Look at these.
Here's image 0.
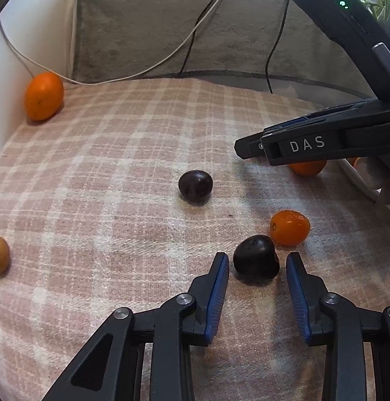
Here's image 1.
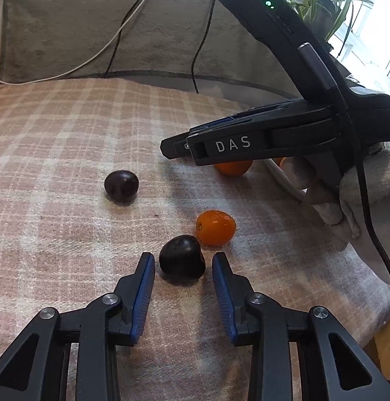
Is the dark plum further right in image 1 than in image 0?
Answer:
no
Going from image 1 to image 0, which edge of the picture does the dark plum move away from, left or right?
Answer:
left
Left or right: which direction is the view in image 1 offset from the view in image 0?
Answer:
right
